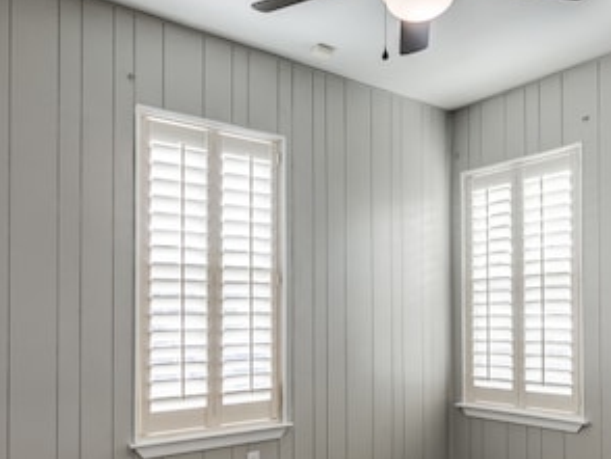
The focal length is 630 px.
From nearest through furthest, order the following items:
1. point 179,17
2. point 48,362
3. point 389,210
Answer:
point 48,362 < point 179,17 < point 389,210

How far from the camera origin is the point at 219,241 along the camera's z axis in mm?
3378

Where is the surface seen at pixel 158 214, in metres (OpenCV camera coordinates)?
(-0.74, -0.06, 3.21)

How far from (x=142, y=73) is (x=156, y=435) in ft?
5.94

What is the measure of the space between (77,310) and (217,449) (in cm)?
105

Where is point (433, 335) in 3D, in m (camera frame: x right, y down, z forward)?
(0.90, 0.76, 4.36)

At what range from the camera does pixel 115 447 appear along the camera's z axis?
2921 millimetres

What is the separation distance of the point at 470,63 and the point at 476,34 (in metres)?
0.39

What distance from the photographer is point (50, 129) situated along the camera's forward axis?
2950 millimetres

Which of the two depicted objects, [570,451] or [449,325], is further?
[449,325]

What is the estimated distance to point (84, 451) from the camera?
2.83 meters

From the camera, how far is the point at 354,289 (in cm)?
396

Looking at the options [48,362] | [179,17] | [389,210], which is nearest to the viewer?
[48,362]

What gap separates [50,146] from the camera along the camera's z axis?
9.64ft

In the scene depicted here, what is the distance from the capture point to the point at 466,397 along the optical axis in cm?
430

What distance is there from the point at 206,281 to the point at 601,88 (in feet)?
8.28

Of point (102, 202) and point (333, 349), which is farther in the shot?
point (333, 349)

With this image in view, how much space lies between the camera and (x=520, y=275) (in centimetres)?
403

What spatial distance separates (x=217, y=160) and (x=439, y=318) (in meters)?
1.99

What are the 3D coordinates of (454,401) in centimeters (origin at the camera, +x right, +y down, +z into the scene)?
(106, 124, 437)

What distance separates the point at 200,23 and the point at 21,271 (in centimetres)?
156

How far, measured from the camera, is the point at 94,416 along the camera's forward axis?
288 centimetres

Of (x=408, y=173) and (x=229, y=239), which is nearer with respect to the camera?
(x=229, y=239)
